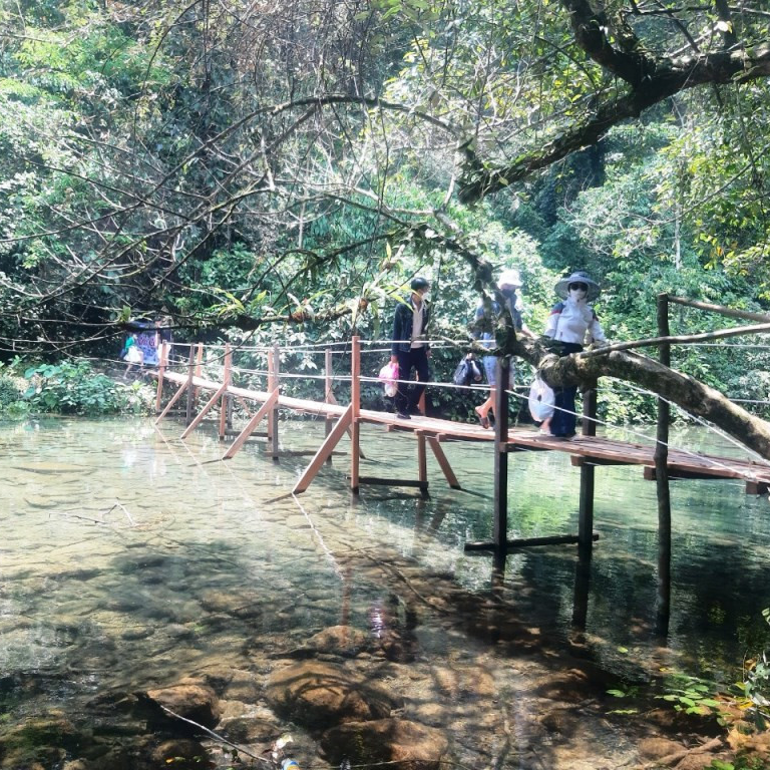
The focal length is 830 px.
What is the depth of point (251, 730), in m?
3.34
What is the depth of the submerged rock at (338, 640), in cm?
431.6
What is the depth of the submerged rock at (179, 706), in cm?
351.6
